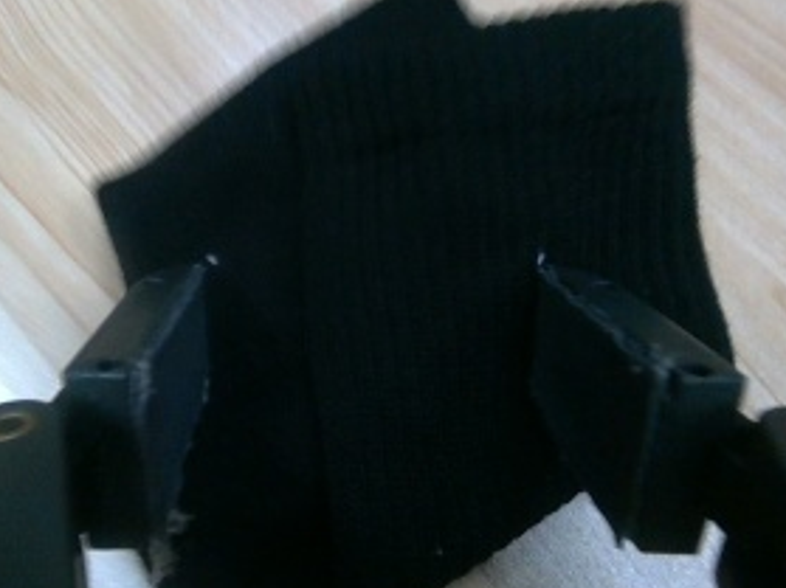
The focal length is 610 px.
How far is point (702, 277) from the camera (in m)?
0.094
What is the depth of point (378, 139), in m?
0.096
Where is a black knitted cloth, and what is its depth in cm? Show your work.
Pixel: (435, 150)
Endpoints: (373, 4), (463, 573)
Size in pixels = sqrt((463 - 373)**2 + (573 - 4)**2) = 576 px
True size ~ 9.7 cm
Depth = focal length * true size / size in pixels = 610 * 9.7 / 576 = 10.3 cm
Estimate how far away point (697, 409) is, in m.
0.062
